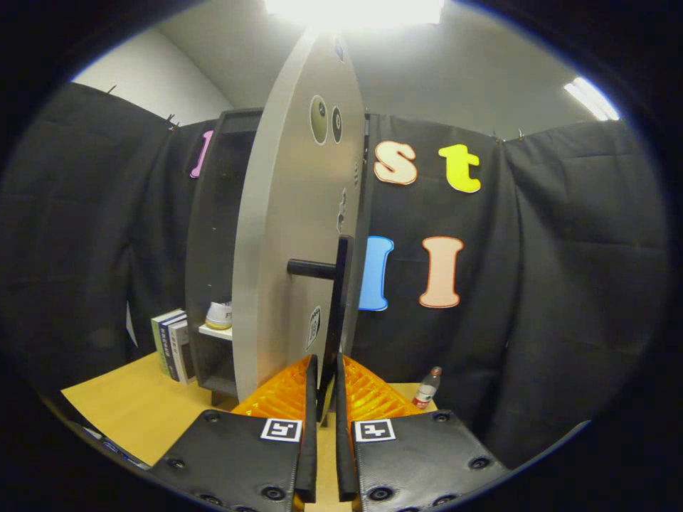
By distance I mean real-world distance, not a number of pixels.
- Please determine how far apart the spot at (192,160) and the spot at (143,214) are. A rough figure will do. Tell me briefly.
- Best guess: 32 centimetres.
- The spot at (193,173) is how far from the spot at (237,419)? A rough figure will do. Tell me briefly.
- Approximately 87 centimetres.
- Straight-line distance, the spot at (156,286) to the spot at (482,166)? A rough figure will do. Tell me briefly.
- Around 129 centimetres.
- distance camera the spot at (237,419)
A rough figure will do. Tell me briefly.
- About 6 centimetres from the camera.
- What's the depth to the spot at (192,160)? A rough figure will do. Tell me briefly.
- It's about 65 centimetres away.
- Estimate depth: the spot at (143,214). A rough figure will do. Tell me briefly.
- The depth is 66 centimetres.
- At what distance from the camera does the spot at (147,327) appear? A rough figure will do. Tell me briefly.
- Roughly 65 centimetres from the viewpoint.
